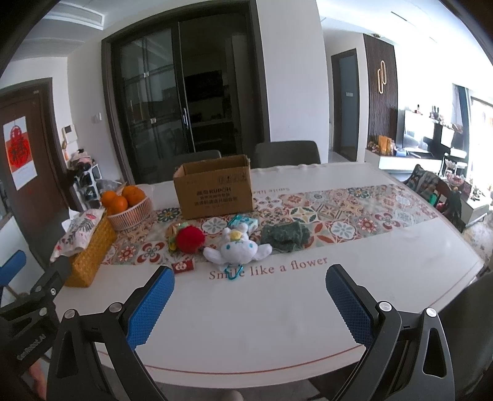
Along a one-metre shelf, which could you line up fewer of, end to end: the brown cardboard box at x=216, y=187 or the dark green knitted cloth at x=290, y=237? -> the brown cardboard box
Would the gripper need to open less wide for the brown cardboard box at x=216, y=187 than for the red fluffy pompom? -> no
